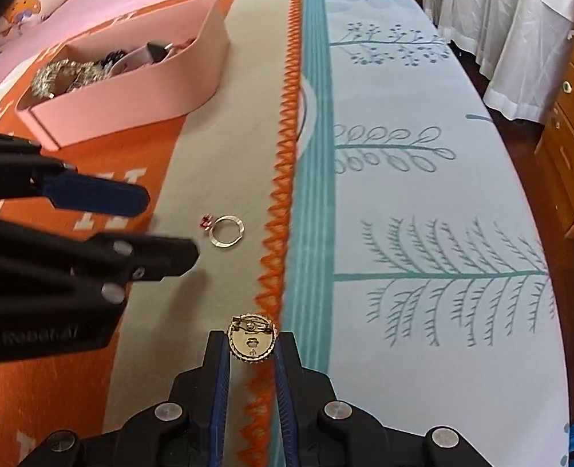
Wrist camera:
> How far does the camera sit from the pale blue sheet near (x=406, y=220)? [millimetres] Format: JSON
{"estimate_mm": 167}
> How far away does the round gold brooch near (x=252, y=338) sit from the point where this was shot? [millimetres] Format: JSON
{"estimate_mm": 129}
> how far the pale blue sheet near (x=406, y=220) from the round gold brooch near (x=252, y=338)
[millimetres] Format: JSON
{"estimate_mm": 93}
> Quick check: how far is the spot at pixel (x=135, y=314) from the spot at pixel (x=436, y=329)? [millimetres] Format: JSON
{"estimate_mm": 140}
> What's the camera's distance to the spot at pixel (x=166, y=66)? [millimetres] Format: JSON
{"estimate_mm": 201}
